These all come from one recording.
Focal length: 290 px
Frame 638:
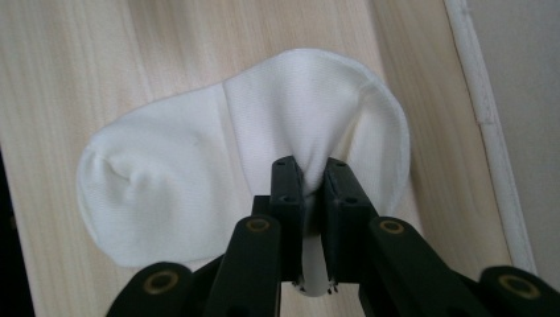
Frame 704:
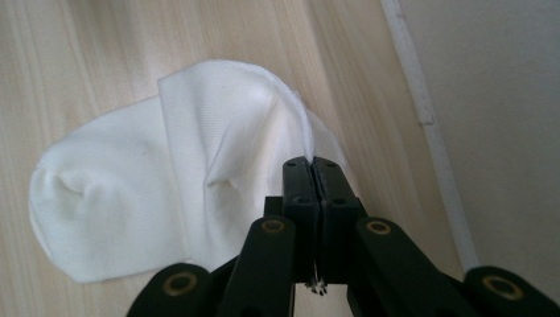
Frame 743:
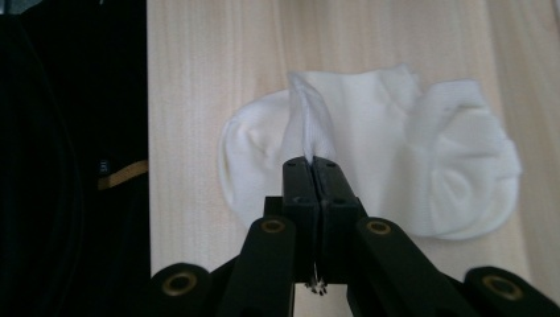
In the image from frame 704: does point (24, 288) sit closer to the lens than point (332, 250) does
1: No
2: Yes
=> 1
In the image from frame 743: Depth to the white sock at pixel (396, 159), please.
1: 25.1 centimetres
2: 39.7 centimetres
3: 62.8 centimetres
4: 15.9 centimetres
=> 4
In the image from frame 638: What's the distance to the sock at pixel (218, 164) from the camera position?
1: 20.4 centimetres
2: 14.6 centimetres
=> 2
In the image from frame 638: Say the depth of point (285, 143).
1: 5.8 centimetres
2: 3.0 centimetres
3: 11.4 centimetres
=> 3
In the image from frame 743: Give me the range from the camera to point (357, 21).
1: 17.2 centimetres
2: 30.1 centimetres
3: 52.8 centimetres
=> 1
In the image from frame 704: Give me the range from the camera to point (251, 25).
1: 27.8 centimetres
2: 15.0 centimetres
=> 2
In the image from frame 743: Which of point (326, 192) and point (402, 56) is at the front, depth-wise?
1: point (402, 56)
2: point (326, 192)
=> 2
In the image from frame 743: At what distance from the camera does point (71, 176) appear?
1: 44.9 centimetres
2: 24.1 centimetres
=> 2
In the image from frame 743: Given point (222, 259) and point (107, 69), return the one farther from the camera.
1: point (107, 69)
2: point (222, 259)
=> 1
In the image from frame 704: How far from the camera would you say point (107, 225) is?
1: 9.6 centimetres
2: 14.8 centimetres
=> 2
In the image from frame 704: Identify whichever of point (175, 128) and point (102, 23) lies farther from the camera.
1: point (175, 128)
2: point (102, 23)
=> 2
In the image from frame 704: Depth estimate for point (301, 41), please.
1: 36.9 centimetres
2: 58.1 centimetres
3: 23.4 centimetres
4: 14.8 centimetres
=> 4
